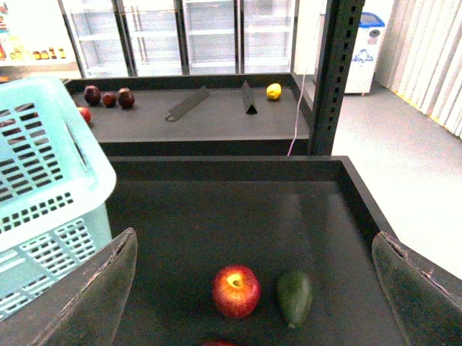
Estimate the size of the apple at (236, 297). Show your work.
Actual size ≈ 8.2 cm
Edges: (236, 264), (236, 317)
Size in the image = 317 - 264 = 53 px
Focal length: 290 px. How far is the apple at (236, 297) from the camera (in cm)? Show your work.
Depth = focal length * actual size / size in the image = 290 * 8.2 / 53 = 44.9 cm
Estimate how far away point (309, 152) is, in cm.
83.0
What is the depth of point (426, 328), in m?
0.075
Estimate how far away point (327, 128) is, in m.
0.757
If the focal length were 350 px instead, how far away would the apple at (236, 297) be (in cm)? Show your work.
Depth = focal length * actual size / size in the image = 350 * 8.2 / 53 = 54.2 cm
